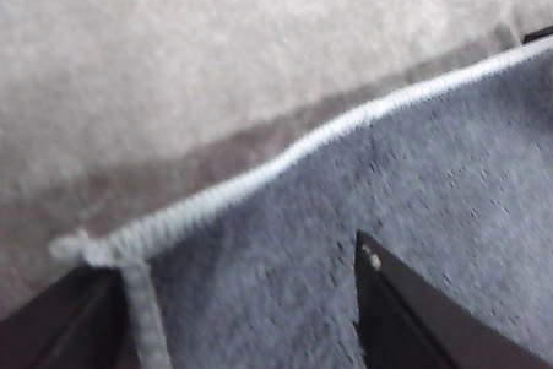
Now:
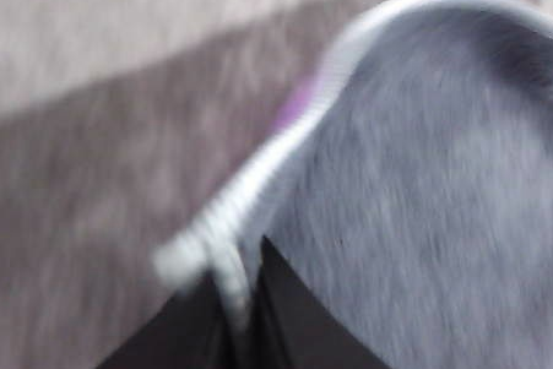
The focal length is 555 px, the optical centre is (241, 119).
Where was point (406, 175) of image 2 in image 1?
[433, 264]
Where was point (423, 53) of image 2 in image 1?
[446, 139]
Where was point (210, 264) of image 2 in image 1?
on the gripper
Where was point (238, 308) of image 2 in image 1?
on the gripper
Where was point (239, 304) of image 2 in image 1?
on the gripper
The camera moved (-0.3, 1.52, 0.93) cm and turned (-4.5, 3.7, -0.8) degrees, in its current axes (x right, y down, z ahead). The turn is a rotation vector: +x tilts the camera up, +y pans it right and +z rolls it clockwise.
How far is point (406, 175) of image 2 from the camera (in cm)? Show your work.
In image 1: (433, 264)
Lens distortion: small
Without the rotation = (433, 264) rotated by (4.5, -3.7, 0.8) degrees = (389, 218)
Disparity in y = 218 - 175 = 43 px
Pixels from centre = 218 - 119 = 99 px
Depth = (focal length * move down - pixels from centre * move ahead) / disparity = (555 * 1.52 - 99 * 0.93) / 43 = (843.6 - 92.07) / 43 = 751.53 / 43 = 17.5 cm
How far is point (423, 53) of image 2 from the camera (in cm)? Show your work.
In image 1: (446, 139)
Lens distortion: small
Without the rotation = (446, 139) rotated by (4.5, -3.7, 0.8) degrees = (406, 98)
Disparity in y = 98 - 53 = 45 px
Pixels from centre = 98 - 119 = -21 px
Depth = (focal length * move down - pixels from centre * move ahead) / disparity = (555 * 1.52 - (-21) * 0.93) / 45 = (843.6 - (-19.53)) / 45 = 863.13 / 45 = 19.2 cm
